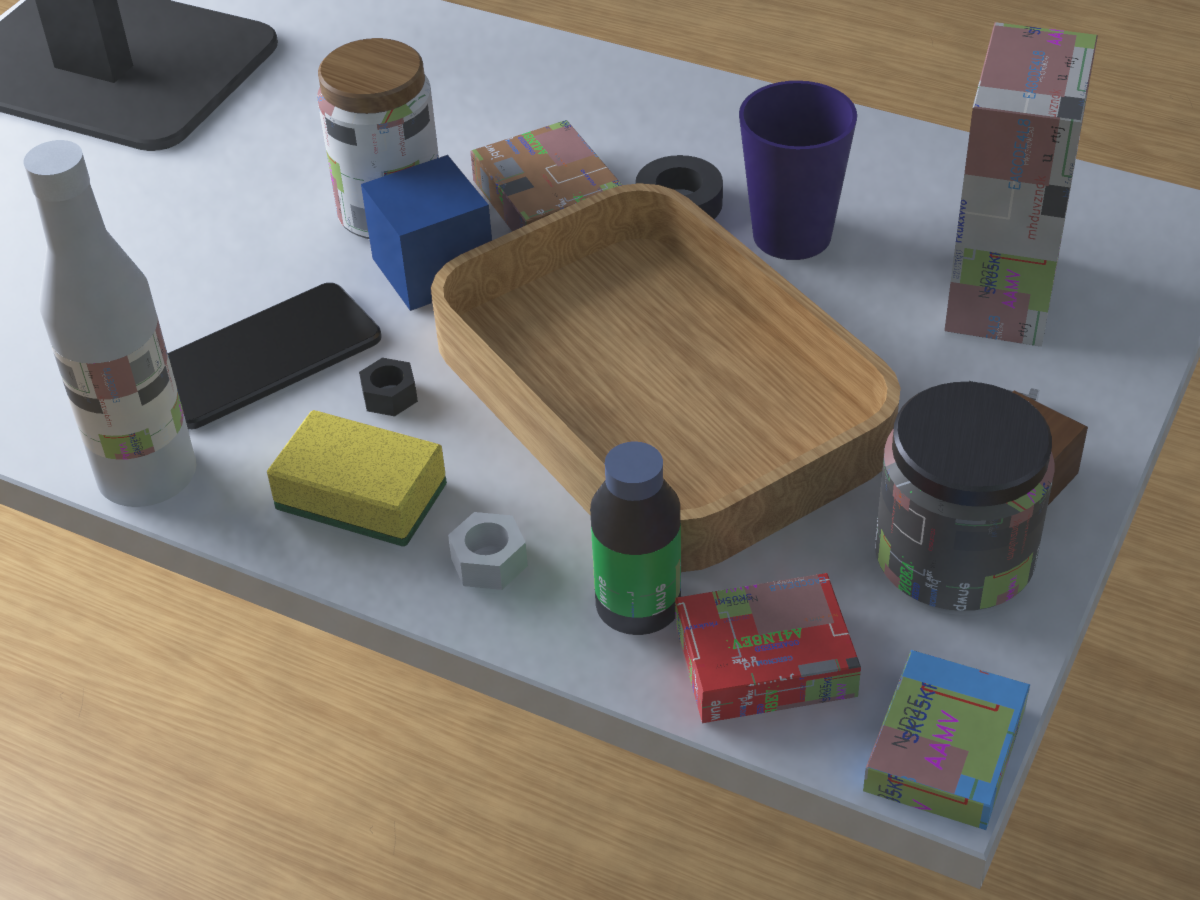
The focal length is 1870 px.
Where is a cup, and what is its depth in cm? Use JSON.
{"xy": [795, 174], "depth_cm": 118.0}
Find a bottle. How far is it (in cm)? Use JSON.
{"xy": [636, 542], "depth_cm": 96.7}
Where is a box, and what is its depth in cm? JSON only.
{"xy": [766, 647], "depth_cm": 97.7}
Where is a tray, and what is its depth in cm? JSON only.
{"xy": [667, 364], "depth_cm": 116.9}
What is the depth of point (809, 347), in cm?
115.7
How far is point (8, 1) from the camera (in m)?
2.804
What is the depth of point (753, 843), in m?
1.722
